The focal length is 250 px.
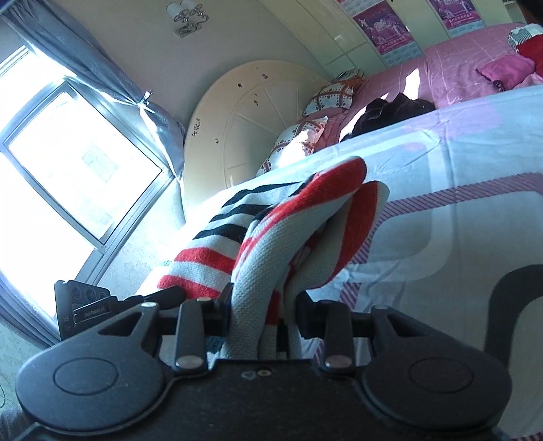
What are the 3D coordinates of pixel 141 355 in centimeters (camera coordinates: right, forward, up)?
(-3.3, 5.5, -3.2)

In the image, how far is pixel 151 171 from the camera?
1.293m

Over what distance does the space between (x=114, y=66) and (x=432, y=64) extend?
1.746m

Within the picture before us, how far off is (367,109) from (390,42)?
4.650 ft

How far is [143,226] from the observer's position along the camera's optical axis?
1177 mm

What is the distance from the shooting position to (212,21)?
145.9 centimetres

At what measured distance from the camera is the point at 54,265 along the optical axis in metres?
0.937

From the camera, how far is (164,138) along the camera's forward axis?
114.7cm

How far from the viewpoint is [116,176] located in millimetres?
1179

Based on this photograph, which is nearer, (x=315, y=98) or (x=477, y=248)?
(x=477, y=248)

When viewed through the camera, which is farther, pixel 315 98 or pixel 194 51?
pixel 315 98

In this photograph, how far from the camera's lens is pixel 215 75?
4.800ft

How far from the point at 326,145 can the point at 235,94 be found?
2.273 ft

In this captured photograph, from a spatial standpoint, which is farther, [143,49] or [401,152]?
[143,49]

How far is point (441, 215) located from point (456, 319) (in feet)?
0.362

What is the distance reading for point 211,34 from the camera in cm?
145.5

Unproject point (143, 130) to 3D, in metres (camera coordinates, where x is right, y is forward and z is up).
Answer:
(-0.665, 1.177, 0.547)
